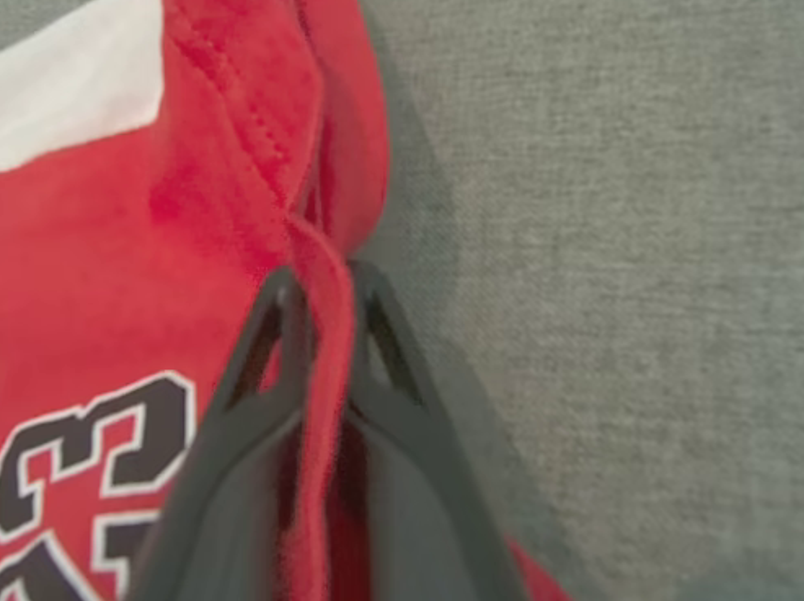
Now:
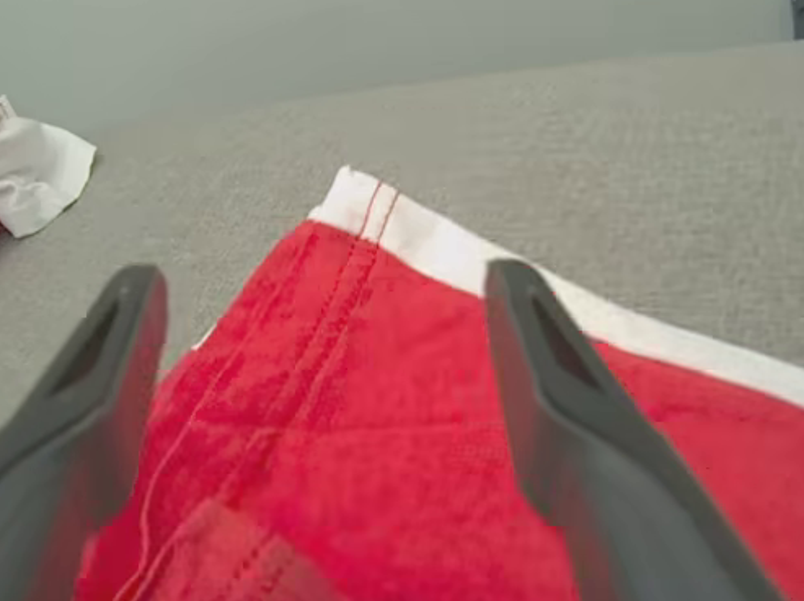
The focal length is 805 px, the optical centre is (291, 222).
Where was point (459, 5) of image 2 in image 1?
out of view
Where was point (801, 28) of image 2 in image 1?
out of view
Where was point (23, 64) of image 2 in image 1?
out of view
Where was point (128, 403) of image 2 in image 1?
on the gripper
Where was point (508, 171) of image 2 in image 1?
out of view
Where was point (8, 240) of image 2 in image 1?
out of view
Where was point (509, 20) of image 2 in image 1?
out of view
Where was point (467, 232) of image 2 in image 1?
out of view
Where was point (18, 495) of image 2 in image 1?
on the gripper
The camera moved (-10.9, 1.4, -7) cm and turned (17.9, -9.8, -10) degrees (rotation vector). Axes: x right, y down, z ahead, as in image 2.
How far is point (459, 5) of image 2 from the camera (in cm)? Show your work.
In image 1: out of view, so can't triangulate
Estimated depth ≈ 62.3 cm
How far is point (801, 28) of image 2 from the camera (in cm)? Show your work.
In image 1: out of view, so can't triangulate
Estimated depth ≈ 54.1 cm
